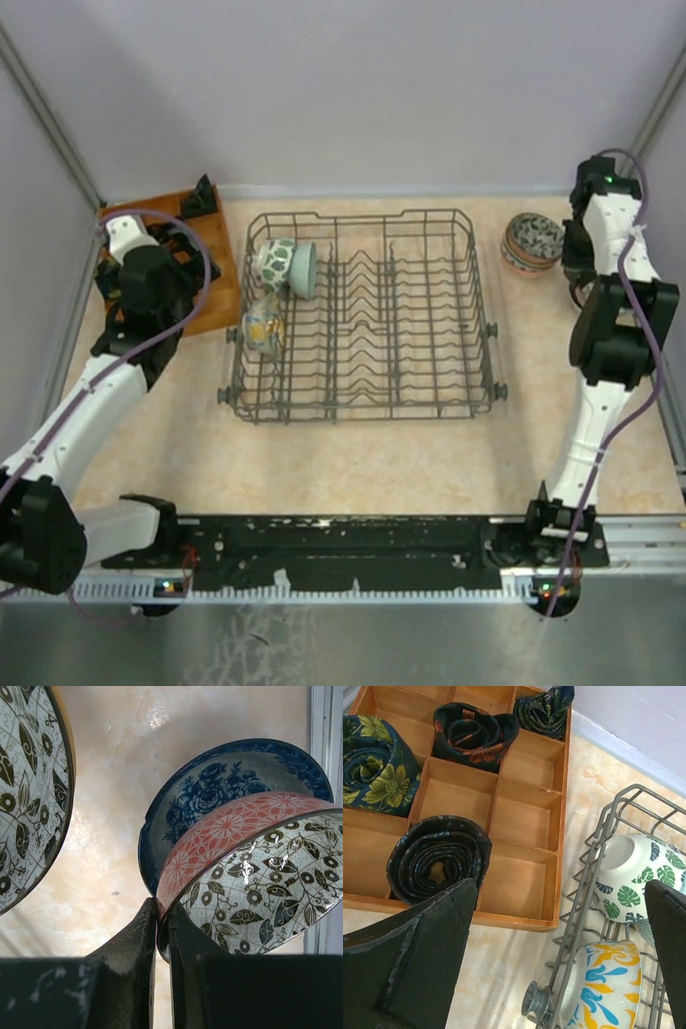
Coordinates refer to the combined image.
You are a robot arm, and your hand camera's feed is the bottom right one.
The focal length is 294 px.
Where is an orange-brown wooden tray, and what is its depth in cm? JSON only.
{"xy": [529, 811], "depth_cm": 40.6}
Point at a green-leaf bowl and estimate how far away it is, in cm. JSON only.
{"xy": [637, 878], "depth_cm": 31.0}
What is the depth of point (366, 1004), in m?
0.072
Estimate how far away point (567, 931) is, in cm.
31.1
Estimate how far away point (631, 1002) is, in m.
0.238
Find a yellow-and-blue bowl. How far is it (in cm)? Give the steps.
Location: (608, 987)
Endpoints: (568, 984), (641, 984)
Apparent size = 641 - 568 = 73 px
True size: about 6.4 cm
Distance = focal length * true size / apparent size = 294 * 6.4 / 73 = 25.8 cm
